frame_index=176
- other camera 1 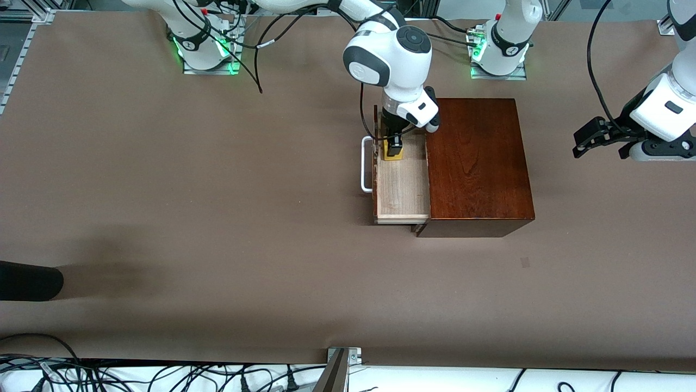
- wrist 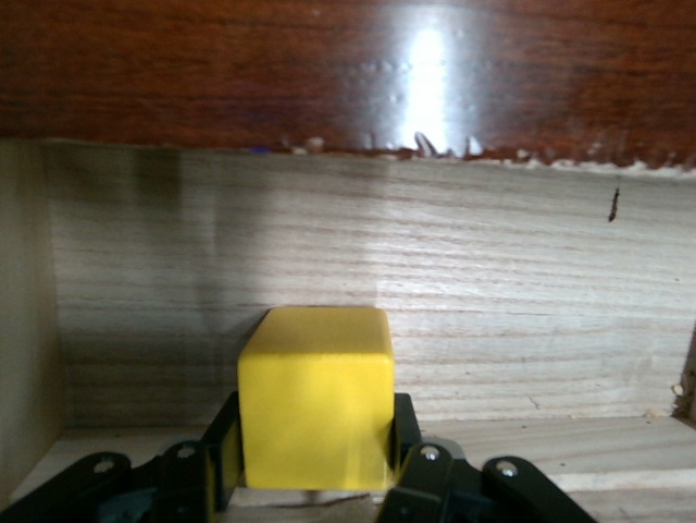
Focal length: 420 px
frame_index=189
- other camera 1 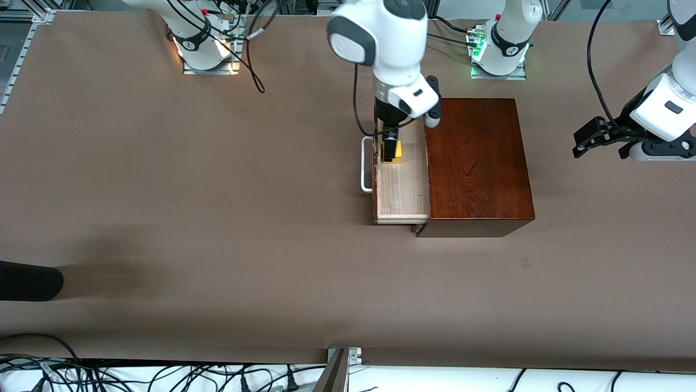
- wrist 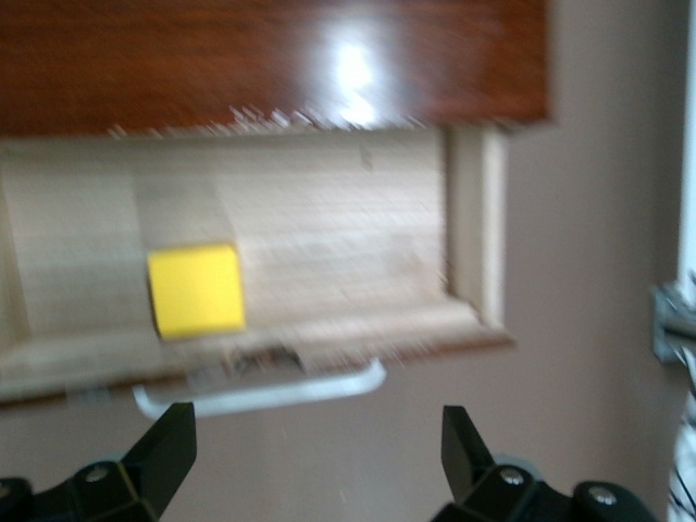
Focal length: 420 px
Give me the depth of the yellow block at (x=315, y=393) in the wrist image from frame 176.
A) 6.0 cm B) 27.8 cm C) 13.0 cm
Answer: C)
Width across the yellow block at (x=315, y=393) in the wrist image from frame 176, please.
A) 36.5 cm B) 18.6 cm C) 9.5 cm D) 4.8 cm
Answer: D)
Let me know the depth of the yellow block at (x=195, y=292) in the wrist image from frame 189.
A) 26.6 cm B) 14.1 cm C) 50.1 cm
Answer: A)
